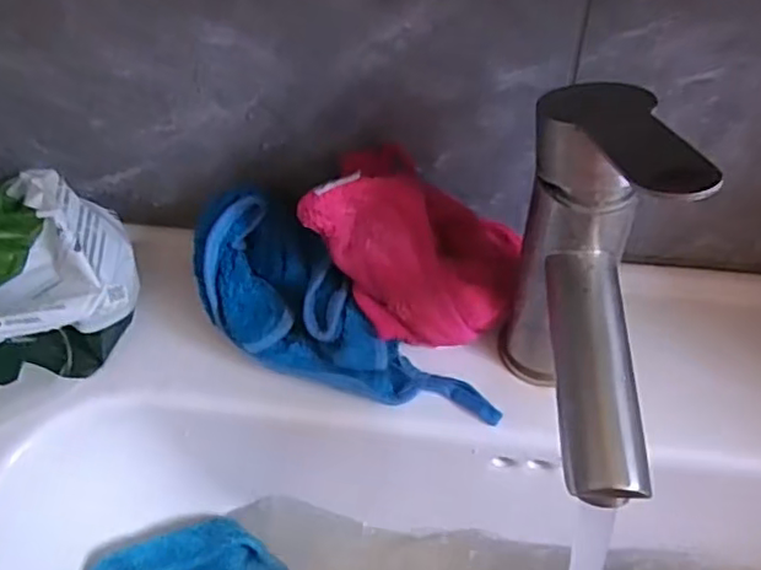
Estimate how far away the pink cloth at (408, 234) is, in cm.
36.9
